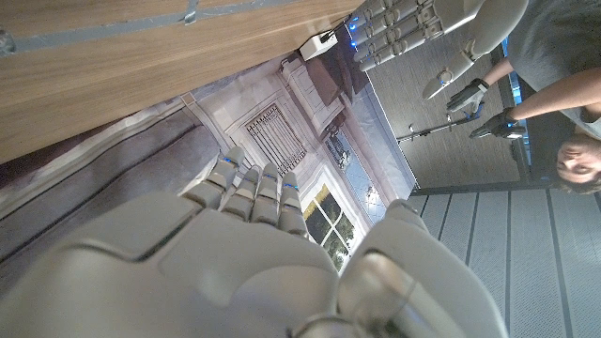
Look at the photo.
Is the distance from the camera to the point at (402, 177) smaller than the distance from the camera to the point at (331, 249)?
no
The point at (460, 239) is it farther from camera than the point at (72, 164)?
yes
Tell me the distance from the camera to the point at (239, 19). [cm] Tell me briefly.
Its depth is about 34.7 centimetres.
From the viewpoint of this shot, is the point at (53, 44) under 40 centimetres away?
yes
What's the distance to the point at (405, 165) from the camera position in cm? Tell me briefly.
It's 106.8 centimetres away.
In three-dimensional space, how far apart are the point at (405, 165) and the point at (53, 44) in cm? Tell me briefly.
Just about 115.8 centimetres.
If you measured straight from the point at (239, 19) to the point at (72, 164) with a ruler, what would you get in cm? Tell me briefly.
roughly 39.7 centimetres
